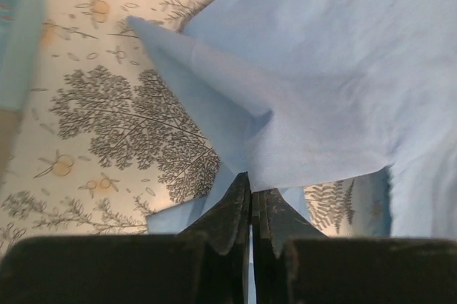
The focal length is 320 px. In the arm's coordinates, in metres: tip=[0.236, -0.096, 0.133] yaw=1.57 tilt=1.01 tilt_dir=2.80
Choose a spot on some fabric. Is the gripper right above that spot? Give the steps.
Fabric: pixel (329, 91)
Spot straight below the gripper: (185, 170)
Gap right in the picture ≈ 0.145 m
Gap up in the picture ≈ 0.078 m
Picture right, in the arm's axes = (cos(yaw), sin(yaw)) = (cos(1.57), sin(1.57)) = (0.001, 1.000)
Picture up, in the arm's axes = (-sin(yaw), cos(yaw)) = (-1.000, 0.001)
Move = gap right · picture right + gap up · picture up = 0.145 · (0.001, 1.000) + 0.078 · (-1.000, 0.001) = (-0.078, 0.145) m
Goal = tip + move = (0.236, -0.096) + (-0.078, 0.145) = (0.158, 0.049) m
Length of the move = √((-0.078)² + 0.145²) = 0.165 m
Lined up (within 0.02 m)? 0.165 ≥ 0.02, so no
